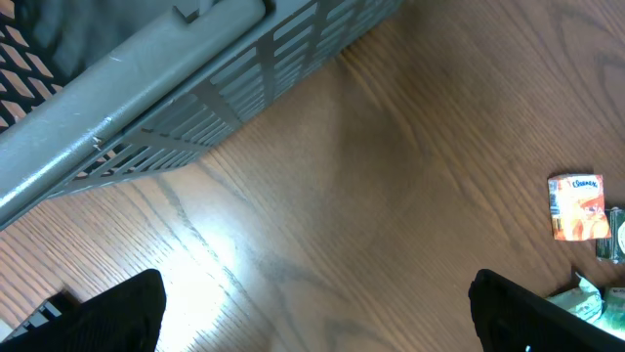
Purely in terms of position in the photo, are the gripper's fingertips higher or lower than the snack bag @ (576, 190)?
In the photo, the gripper's fingertips appear lower than the snack bag @ (576, 190).
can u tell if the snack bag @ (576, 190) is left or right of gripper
With the gripper as reference, the snack bag @ (576, 190) sits to the right.
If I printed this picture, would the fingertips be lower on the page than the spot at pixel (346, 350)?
No.
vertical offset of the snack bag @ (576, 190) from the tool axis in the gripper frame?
The gripper's vertical error to the snack bag @ (576, 190), expressed in its own frame, is 9.7 cm down.
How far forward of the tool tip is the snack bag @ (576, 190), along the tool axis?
The approach-axis offset between the TCP and the snack bag @ (576, 190) is 24.2 cm.
